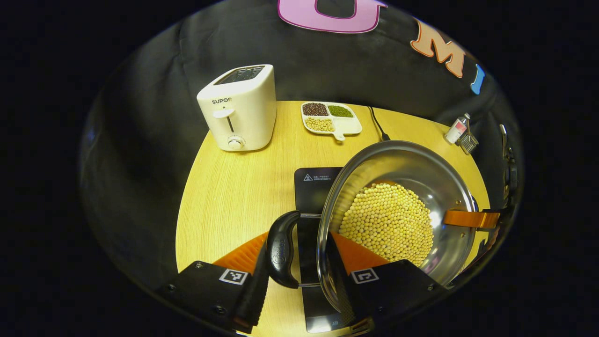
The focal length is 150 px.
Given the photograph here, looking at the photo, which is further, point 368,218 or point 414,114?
point 414,114

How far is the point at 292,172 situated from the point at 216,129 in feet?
0.58

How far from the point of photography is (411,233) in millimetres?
161

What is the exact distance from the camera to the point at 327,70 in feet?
1.08

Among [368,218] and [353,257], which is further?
[368,218]

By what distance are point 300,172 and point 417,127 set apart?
0.55 meters

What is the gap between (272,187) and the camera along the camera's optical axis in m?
0.26

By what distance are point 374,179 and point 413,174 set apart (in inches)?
3.01

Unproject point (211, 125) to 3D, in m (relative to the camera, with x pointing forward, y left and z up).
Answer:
(0.232, 0.166, 0.100)

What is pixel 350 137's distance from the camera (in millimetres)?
352

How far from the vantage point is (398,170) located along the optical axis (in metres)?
0.20

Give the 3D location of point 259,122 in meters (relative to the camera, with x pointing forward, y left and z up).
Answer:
(0.258, 0.077, 0.106)

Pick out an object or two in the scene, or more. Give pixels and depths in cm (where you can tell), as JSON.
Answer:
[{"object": "steel pot", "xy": [412, 164], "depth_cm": 18.0}, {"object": "white toaster", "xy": [238, 110], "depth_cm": 21.6}, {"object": "black induction cooktop", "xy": [315, 186]}, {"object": "round wooden table", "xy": [225, 197], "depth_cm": 24.7}]

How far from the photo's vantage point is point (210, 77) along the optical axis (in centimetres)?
31.0

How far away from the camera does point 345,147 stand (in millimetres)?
331

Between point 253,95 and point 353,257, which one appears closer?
point 353,257

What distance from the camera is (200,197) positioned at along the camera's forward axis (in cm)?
24.1

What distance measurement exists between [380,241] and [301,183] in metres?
0.15
